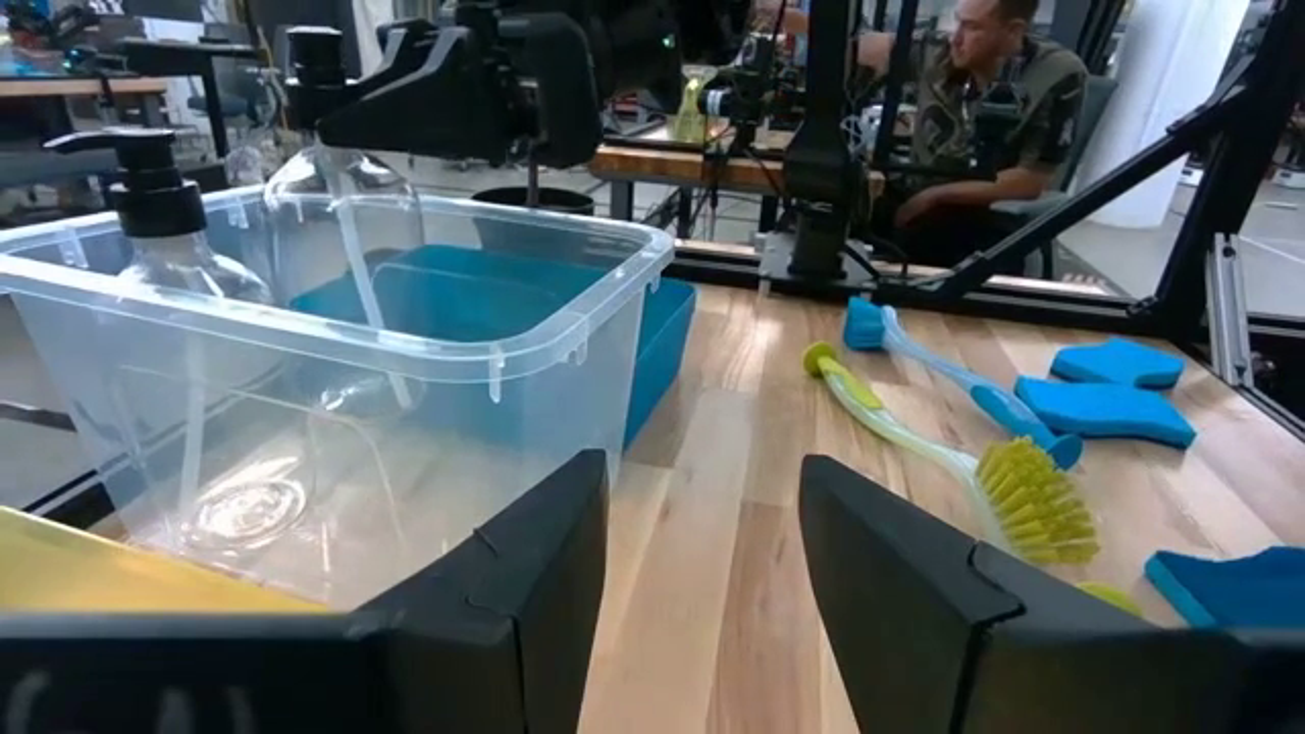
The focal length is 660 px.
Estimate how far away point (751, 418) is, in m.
0.447
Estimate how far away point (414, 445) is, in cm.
23.5
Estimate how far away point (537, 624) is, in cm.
6.2
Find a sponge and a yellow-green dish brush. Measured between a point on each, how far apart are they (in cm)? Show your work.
Sponge: pixel (1093, 408), depth ≈ 49.3 cm
Yellow-green dish brush: pixel (1030, 510), depth ≈ 33.8 cm
Gap in the image plane ≈ 14.3 cm
Depth gap = 49.3 - 33.8 = 15.5 cm
Total distance = sqrt(gap in the image plane^2 + depth gap^2) = sqrt(14.3^2 + 15.5^2) = 21.1 cm
